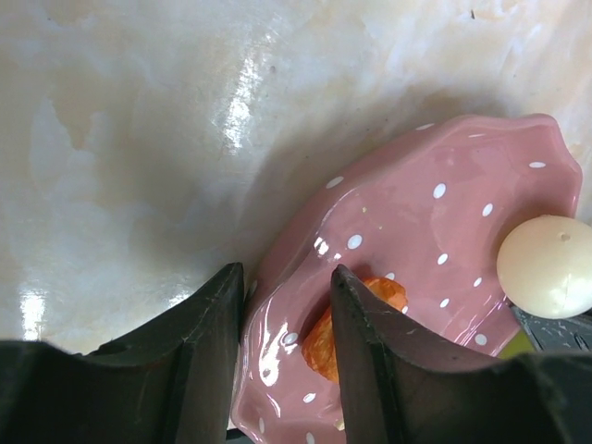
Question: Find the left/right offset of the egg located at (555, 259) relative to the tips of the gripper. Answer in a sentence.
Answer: It comes to 5.0 inches to the right.

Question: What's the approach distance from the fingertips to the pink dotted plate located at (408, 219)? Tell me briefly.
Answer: Approx. 1.1 inches.

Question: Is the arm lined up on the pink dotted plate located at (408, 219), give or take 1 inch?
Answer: No

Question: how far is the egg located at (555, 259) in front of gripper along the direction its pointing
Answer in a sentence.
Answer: The egg located at (555, 259) is 1.0 inches ahead.

